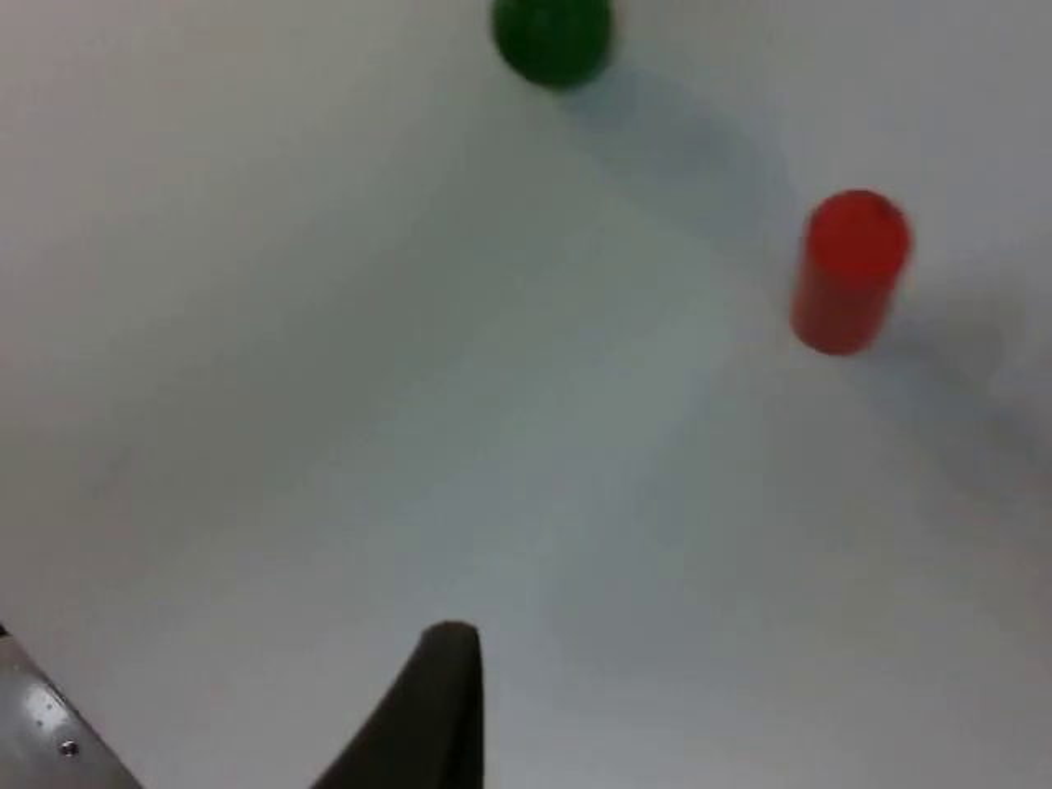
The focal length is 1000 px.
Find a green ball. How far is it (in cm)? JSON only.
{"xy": [556, 41], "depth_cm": 33.8}
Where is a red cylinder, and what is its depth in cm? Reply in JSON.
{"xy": [857, 239], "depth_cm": 28.0}
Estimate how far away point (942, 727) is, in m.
0.298
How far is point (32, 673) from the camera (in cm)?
34.4
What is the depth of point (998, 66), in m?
0.352
